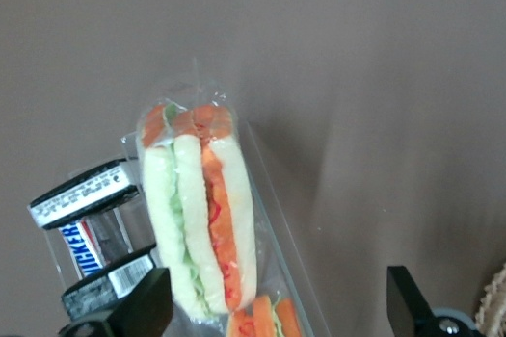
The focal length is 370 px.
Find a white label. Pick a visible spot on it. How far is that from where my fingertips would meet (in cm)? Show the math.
Where the fingertips would meet: pixel (282, 270), depth ≈ 15.5 cm
White label: pixel (124, 277), depth ≈ 27.0 cm
Ahead = object depth − fingertip depth = 27.0 − 15.5 = 11.5 cm
Right of the fingertips ≈ -12.3 cm
Down from the fingertips ≈ 4.6 cm
Straight-line distance = √(ahead² + right² + down²) = √(11.5² + (-12.3)² + 4.6²) = 17.5 cm
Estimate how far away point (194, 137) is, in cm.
17.7
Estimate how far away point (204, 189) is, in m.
0.182
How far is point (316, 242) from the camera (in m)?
0.413
